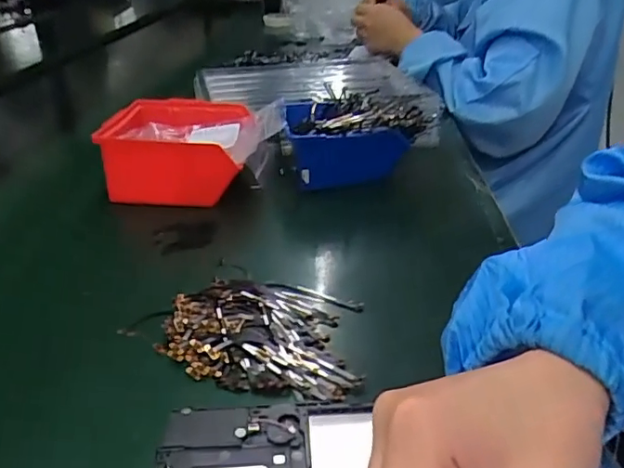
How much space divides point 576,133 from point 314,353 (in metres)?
0.62

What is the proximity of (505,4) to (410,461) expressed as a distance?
2.153 ft

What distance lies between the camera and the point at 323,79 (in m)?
0.72

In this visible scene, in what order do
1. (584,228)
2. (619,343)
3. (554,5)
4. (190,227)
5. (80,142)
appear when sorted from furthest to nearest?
(80,142) → (554,5) → (190,227) → (584,228) → (619,343)

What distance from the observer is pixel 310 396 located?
31.2 cm

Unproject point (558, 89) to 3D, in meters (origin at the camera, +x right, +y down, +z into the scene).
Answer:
(0.309, -0.181, 0.707)

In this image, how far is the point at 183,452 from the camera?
0.25 metres

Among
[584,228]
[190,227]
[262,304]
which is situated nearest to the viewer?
[584,228]

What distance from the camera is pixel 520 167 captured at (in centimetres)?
82.7

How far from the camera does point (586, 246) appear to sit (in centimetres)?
27.5

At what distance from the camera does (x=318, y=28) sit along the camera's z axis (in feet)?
3.38

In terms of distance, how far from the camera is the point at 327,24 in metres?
1.02

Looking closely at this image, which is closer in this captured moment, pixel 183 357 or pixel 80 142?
pixel 183 357

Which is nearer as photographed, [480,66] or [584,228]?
[584,228]

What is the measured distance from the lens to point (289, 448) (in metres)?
0.25

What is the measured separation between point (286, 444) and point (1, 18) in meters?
1.41

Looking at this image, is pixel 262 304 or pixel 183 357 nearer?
pixel 183 357

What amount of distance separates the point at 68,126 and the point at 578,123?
1.13 metres

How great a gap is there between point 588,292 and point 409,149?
1.056 feet

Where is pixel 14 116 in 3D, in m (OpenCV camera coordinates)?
(-0.670, -0.264, 1.268)

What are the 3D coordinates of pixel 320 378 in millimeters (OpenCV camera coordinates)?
(5, 82, 319)

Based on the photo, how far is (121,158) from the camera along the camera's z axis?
0.48 m

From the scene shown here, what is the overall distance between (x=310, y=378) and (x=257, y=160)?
0.802ft
